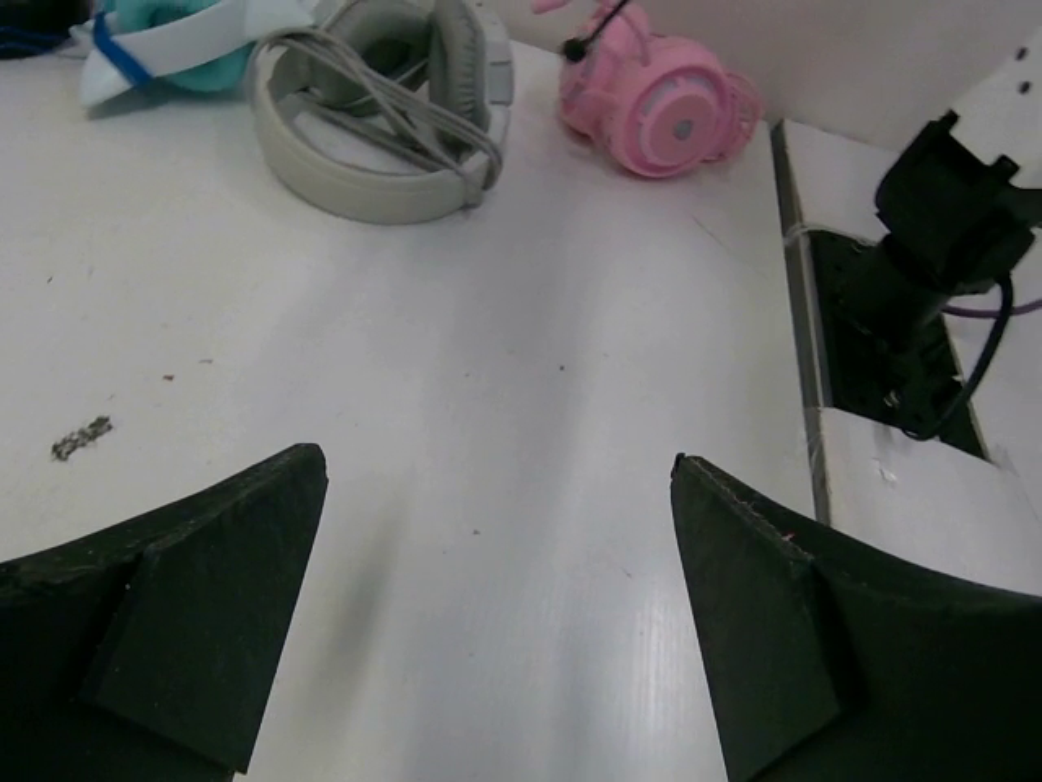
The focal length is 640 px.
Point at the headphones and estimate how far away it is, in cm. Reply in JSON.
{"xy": [656, 98], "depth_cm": 47.7}
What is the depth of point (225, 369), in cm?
34.4
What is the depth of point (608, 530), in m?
0.336
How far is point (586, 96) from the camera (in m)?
0.506
